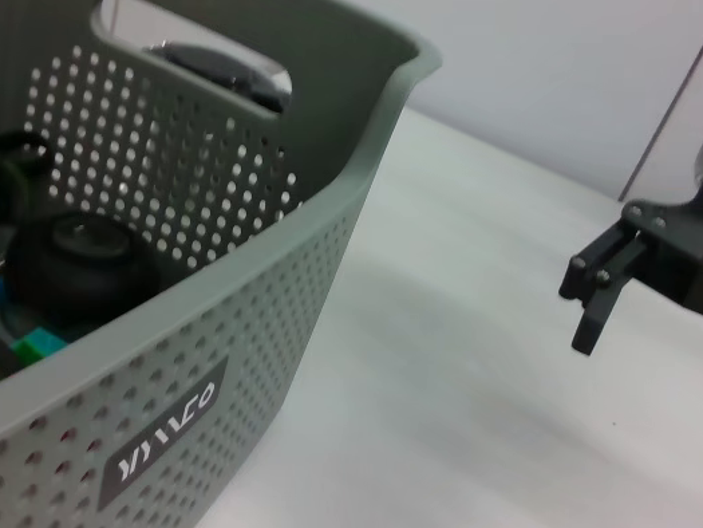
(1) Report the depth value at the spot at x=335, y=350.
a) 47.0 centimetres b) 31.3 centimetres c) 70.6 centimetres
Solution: a)
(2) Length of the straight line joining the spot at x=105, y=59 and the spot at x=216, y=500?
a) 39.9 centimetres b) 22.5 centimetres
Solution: b)
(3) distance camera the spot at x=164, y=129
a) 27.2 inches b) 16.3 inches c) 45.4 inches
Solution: b)
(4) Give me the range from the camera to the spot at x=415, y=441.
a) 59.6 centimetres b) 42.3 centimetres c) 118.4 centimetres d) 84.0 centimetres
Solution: b)
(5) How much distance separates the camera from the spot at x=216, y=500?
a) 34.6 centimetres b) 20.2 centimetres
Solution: a)
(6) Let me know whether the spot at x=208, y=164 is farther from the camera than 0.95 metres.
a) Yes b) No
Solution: b)
